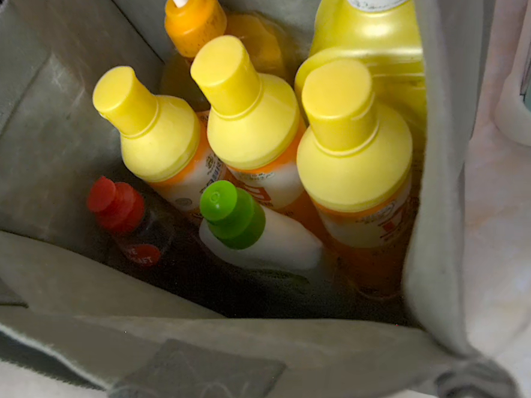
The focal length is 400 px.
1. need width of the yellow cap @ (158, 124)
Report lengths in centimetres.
approx. 4.2 centimeters
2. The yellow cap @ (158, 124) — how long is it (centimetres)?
approx. 6.4 centimeters
